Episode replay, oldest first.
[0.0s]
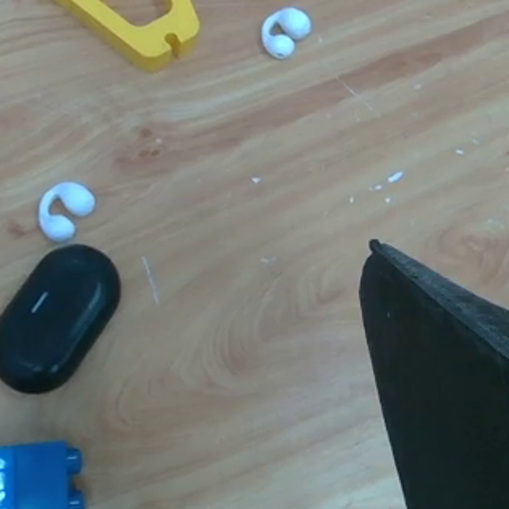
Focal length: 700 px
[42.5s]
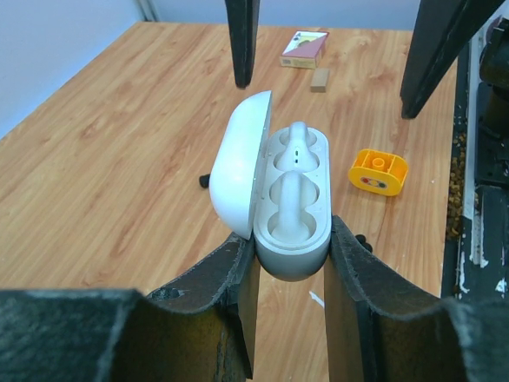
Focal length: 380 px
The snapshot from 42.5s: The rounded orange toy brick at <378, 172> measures sixty-five millimetres across.
